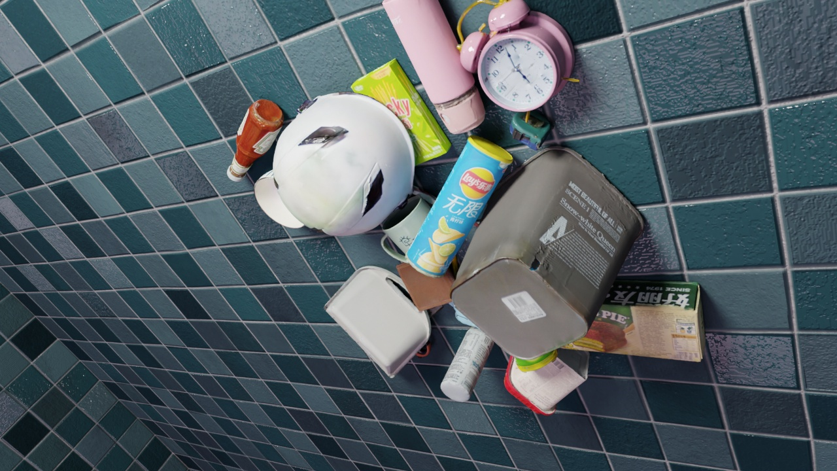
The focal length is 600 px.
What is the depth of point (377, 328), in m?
1.186
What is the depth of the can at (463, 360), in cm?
114.0
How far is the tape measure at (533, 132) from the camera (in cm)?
80.4
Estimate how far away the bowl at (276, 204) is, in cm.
110.6
